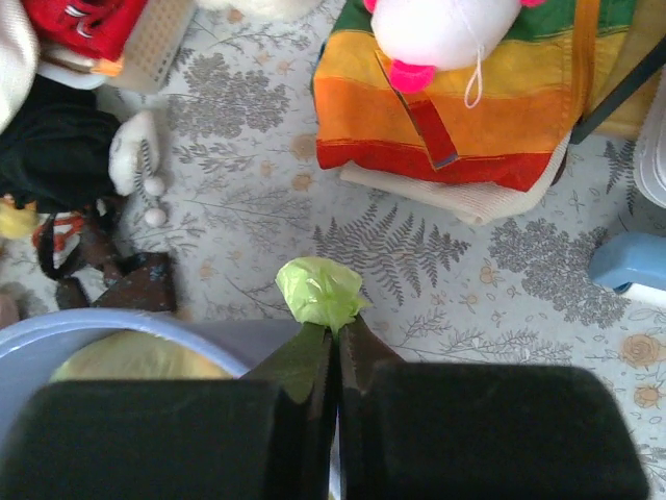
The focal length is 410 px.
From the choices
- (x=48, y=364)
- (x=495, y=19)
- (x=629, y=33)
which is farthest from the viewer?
(x=629, y=33)

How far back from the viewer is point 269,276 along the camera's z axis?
0.44 meters

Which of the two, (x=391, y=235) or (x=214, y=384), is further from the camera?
(x=391, y=235)

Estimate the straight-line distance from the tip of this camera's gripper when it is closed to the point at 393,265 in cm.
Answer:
26.4

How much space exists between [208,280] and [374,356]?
39.5cm

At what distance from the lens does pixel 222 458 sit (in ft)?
0.10

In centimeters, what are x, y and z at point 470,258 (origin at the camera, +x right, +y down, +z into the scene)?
(13.1, 0.3, 39.0)

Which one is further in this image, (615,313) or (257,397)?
(615,313)

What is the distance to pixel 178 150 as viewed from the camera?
0.48 meters

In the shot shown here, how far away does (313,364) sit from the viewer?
0.09 m

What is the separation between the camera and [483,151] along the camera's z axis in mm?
339

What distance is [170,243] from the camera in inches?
18.49

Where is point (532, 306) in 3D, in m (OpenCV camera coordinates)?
(0.183, 0.047, 0.373)

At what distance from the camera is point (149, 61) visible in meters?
0.44

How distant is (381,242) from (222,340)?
0.914 feet

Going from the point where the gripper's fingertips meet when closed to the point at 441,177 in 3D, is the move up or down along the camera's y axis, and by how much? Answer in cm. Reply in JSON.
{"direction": "up", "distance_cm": 8.6}

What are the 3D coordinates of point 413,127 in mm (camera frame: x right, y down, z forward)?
(70, -114, 358)

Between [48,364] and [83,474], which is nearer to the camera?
[83,474]

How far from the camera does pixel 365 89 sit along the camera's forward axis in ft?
1.21

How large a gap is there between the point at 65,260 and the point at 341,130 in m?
0.38

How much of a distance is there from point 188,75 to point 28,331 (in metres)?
0.41

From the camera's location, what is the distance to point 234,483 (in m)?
0.03

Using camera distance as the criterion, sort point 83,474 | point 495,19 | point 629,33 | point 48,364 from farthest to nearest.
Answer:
point 629,33, point 495,19, point 48,364, point 83,474

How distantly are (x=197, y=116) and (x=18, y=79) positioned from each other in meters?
0.17

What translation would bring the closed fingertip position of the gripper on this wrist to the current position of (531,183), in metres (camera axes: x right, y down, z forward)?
(0.162, -0.078, 0.182)

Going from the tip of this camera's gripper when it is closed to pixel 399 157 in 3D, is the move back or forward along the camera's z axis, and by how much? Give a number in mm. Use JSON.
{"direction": "forward", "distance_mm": 208}

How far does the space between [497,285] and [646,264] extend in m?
0.12
